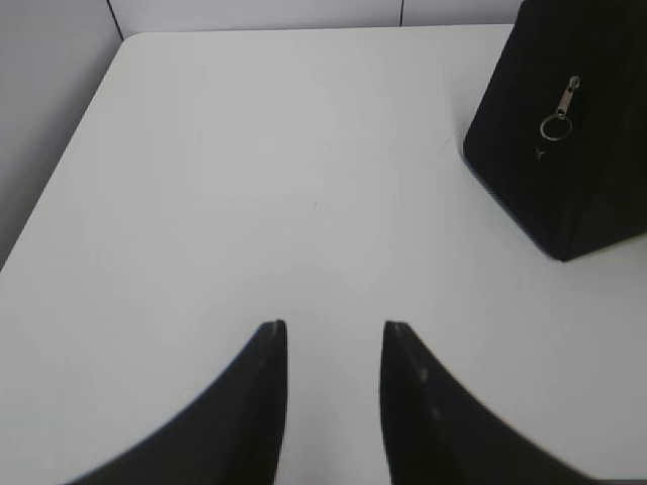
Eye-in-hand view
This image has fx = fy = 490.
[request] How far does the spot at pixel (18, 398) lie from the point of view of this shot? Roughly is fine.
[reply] 0.30 m
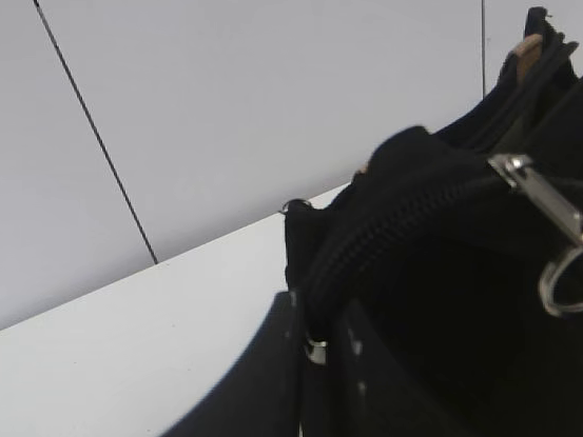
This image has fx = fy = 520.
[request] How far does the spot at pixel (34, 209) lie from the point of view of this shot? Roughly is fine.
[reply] 0.51 m
